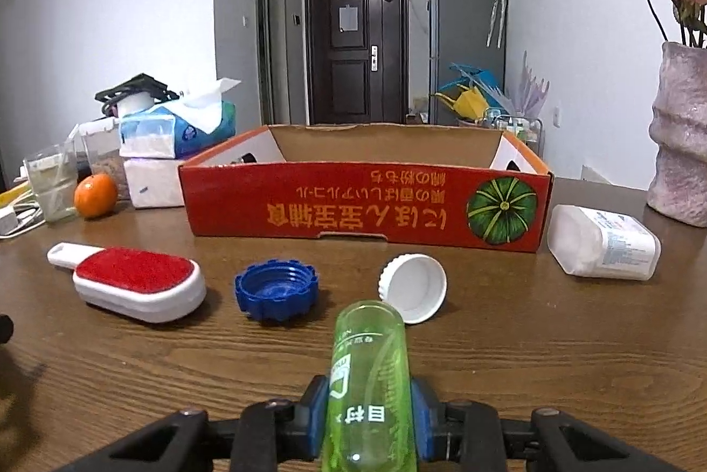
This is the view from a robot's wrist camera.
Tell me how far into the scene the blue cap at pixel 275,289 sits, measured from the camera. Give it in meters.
approximately 0.249 meters

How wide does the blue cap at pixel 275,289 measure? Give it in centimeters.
approximately 5.1 centimeters

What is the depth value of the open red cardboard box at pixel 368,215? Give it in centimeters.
approximately 32.6 centimeters

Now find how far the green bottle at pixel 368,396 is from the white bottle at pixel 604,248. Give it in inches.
approximately 9.2 inches

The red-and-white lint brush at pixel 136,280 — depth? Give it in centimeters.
approximately 23.7 centimeters

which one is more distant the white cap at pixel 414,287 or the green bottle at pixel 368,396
the white cap

